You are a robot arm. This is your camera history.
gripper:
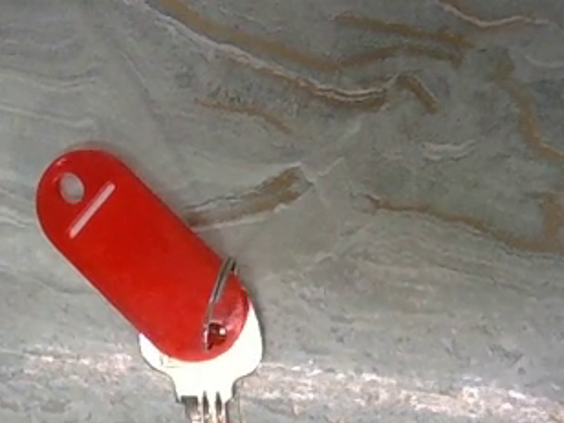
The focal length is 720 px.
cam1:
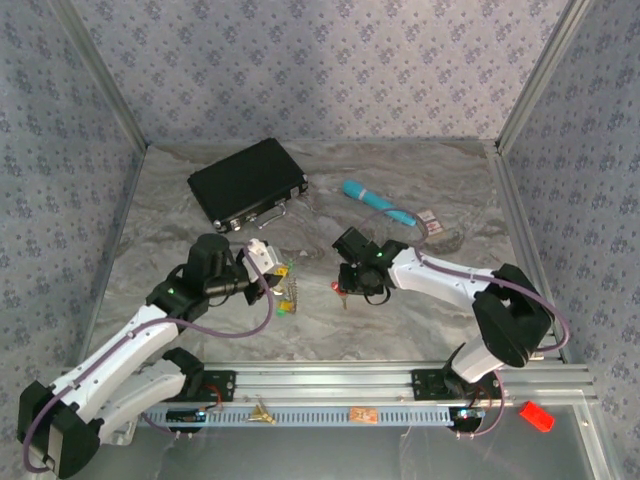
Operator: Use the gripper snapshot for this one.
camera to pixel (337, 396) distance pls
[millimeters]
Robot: 138 mm.
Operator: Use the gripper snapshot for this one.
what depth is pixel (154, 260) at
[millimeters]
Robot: 132 mm.
